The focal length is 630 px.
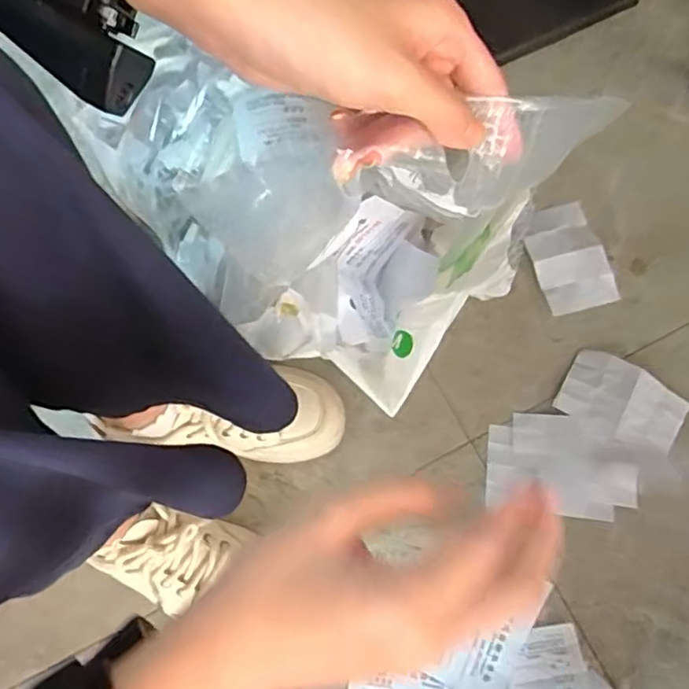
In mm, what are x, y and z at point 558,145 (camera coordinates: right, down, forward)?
(111, -103, 324)

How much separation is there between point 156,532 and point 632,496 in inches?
17.86

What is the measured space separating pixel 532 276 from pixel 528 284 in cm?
1.0

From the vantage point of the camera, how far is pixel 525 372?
25.98 inches

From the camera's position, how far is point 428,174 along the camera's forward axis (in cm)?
27.7

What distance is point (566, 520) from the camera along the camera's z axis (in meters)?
0.623

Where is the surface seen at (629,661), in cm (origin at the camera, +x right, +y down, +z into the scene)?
(26.3, 29.2, 57.7)

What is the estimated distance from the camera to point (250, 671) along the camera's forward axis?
8.48 inches

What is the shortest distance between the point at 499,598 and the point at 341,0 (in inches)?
8.90

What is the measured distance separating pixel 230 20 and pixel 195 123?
1.108ft

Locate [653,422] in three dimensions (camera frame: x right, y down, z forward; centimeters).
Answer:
(31.7, 8.0, 64.2)

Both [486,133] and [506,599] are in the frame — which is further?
[486,133]

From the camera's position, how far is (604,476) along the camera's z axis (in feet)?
2.066

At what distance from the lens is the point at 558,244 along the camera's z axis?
2.302 feet

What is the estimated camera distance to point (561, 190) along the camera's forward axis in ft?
2.395

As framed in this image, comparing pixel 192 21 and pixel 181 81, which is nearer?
pixel 192 21

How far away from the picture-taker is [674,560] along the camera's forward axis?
1.976 ft

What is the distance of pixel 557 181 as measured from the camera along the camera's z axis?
0.732 meters

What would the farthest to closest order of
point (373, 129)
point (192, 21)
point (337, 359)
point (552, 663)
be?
point (552, 663)
point (337, 359)
point (373, 129)
point (192, 21)

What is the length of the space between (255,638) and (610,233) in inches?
25.21

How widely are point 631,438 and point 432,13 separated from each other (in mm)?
520

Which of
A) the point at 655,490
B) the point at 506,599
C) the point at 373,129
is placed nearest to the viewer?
the point at 506,599

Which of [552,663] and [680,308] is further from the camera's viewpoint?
[680,308]
